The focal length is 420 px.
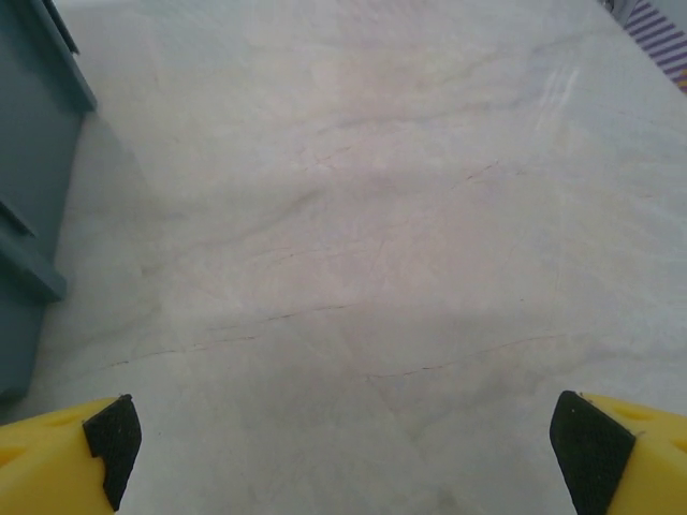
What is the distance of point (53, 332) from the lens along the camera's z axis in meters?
0.18

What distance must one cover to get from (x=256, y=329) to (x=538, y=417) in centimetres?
11.5

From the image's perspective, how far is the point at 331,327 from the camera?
178 millimetres

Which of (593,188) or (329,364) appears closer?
(329,364)

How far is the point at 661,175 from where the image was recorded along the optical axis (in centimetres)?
22.7

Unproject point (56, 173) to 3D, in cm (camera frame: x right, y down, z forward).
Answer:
(-14.4, -4.4, 21.4)

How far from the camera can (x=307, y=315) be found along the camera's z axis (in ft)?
0.59

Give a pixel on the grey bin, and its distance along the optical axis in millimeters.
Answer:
(32,161), 189 millimeters

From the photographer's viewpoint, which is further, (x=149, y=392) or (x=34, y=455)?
(x=149, y=392)

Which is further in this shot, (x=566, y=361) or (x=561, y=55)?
(x=561, y=55)

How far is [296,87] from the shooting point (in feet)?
0.92

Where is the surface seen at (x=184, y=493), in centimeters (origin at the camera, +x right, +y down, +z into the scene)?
(-5.3, 8.0, 14.3)

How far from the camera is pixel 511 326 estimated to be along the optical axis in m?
0.18

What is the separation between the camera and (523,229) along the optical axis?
0.21 metres

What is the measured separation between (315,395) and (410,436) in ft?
0.13

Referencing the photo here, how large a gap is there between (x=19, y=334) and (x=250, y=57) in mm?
231

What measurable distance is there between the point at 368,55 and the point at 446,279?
19.2cm

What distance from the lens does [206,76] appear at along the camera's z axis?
0.29 m
